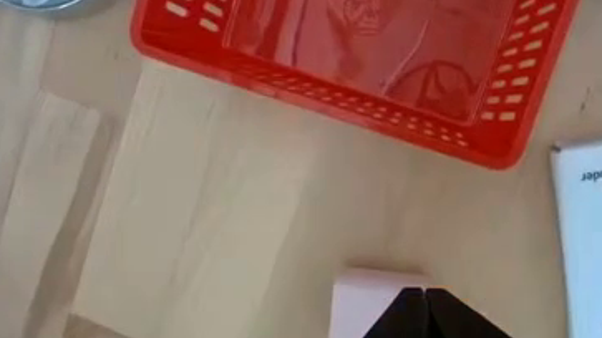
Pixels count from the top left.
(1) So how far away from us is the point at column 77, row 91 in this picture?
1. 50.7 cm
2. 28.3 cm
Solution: 2
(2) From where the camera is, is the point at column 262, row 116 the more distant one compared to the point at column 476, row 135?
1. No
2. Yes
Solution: 2
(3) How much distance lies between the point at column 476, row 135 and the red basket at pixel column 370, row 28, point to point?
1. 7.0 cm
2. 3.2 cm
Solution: 1
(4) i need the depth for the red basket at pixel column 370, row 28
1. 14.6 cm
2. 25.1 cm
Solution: 2
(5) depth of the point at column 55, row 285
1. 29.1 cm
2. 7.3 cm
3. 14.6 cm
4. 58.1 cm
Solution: 1
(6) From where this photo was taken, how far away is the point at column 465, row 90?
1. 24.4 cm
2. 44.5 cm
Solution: 1
